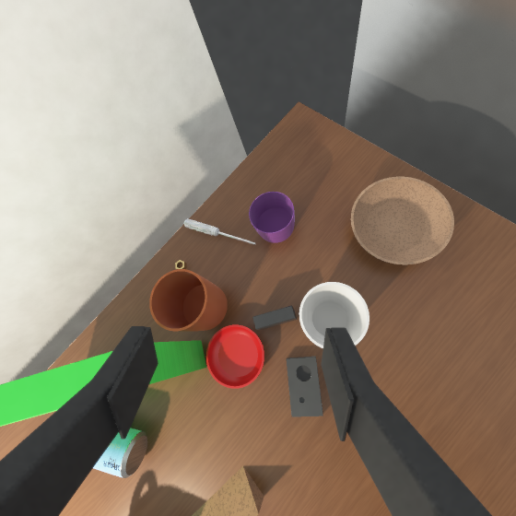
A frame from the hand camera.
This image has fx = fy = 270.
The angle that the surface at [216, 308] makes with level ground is 89 degrees.
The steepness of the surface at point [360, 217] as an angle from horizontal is 44 degrees.
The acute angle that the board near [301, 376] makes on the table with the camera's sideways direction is 86 degrees.
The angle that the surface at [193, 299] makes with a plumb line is 90 degrees.
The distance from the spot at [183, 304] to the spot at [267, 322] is 6 inches.
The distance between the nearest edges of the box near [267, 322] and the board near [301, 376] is 2 inches.
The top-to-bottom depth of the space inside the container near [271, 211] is 2 inches.
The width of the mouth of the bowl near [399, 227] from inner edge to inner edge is 5 inches.
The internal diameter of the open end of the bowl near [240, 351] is 3 inches.
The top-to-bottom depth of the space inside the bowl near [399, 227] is 1 inch.
